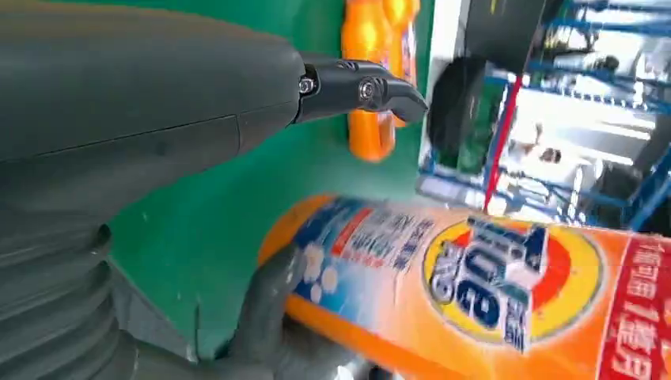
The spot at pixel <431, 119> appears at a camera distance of 91.3 cm.
